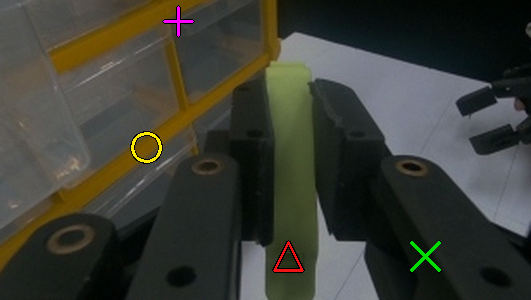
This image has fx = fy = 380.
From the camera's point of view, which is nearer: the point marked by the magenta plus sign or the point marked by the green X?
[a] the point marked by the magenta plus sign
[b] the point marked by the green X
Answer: b
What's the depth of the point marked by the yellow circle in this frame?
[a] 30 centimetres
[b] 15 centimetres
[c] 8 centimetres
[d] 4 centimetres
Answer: a
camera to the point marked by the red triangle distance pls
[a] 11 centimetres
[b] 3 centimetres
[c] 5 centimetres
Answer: a
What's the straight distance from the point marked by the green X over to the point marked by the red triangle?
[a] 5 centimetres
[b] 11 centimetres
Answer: a
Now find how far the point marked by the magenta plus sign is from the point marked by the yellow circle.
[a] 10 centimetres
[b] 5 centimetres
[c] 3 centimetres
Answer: a
